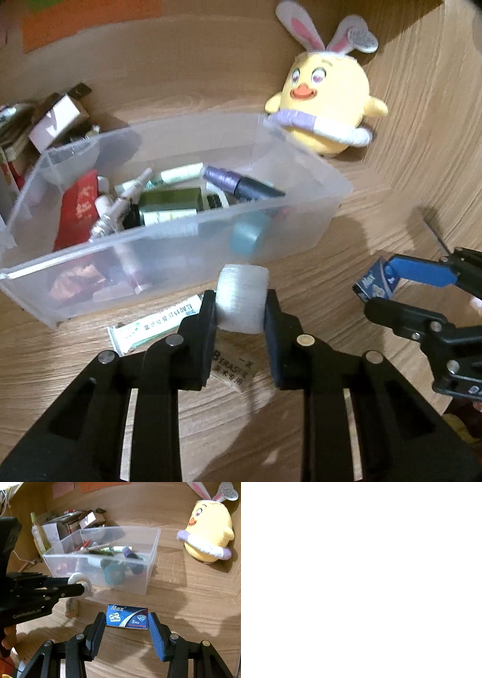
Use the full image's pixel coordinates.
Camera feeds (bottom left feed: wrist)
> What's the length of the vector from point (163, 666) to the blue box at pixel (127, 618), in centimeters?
8.1 cm
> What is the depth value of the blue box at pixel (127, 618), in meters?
0.116 m
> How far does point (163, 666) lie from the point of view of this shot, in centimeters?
10.1 cm
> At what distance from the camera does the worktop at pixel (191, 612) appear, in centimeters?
15.2 cm
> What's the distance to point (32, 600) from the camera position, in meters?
0.087 m
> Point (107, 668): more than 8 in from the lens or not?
no
